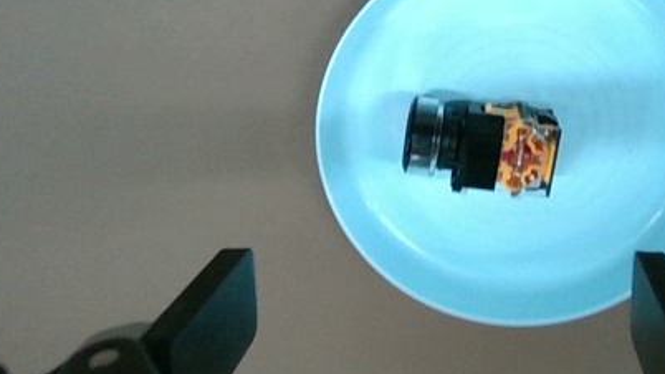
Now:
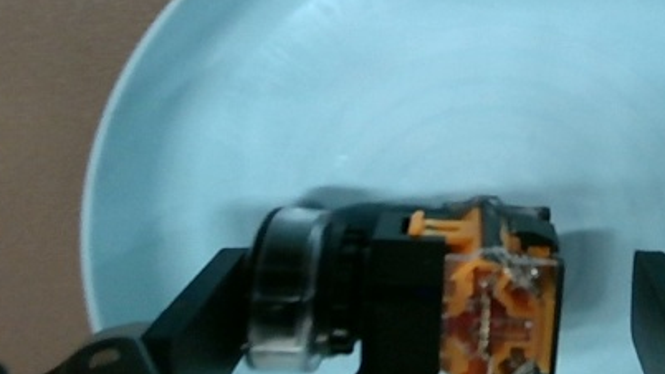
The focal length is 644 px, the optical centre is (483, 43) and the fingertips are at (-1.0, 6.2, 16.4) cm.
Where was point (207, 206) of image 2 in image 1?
[373, 94]
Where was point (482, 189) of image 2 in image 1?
[519, 96]
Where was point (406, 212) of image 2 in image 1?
[482, 103]
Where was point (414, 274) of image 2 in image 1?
[488, 130]
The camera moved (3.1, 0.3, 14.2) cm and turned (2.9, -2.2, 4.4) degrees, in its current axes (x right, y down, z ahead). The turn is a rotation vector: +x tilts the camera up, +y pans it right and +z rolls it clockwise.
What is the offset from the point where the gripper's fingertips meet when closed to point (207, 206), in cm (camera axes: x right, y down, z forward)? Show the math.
In image 1: (373, 94)
Lens distortion: small
Without the rotation = (373, 94) rotated by (-2.9, 2.2, -4.4) degrees = (403, 134)
Disparity in x = 403 - 207 = 196 px
Pixels from centre = 403 - 483 = -80 px
Depth = (focal length * move right - pixels from centre * move ahead) / disparity = (644 * 3.1 - (-80) * 14.2) / 196 = (1996.4 - (-1136)) / 196 = 3132.4 / 196 = 16.0 cm
Right of the camera = (x - centre x) * depth / focal length = (207 - 483) * 16.0 / 644 = -6.9 cm
Down from the camera = (y - centre y) * depth / focal length = (206 - 43) * 16.0 / 644 = 4.0 cm
Offset = (right, down, depth) - fingertips = (-6.9, 4.0, 16.0) - (-1.0, 6.2, 16.4) = (-5.9, -2.2, -0.4) cm
Between the fingers? no
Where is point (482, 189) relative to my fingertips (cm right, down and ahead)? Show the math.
In image 1: (519, 96)
Lens distortion: small
Without the rotation = (519, 96) rotated by (-2.9, 2.2, -4.4) degrees = (549, 125)
Disparity in x = 549 - 482 = 67 px
Pixels from centre = 549 - 483 = 66 px
Depth = (focal length * move right - pixels from centre * move ahead) / disparity = (644 * 3.1 - 66 * 14.2) / 67 = (1996.4 - 937.2) / 67 = 1059.2 / 67 = 15.8 cm
Right of the camera = (x - centre x) * depth / focal length = (482 - 483) * 15.8 / 644 = 0.0 cm
Down from the camera = (y - centre y) * depth / focal length = (189 - 43) * 15.8 / 644 = 3.6 cm
Offset = (right, down, depth) - fingertips = (0.0, 3.6, 15.8) - (-1.0, 6.2, 16.4) = (1.0, -2.6, -0.6) cm
Between the fingers? no
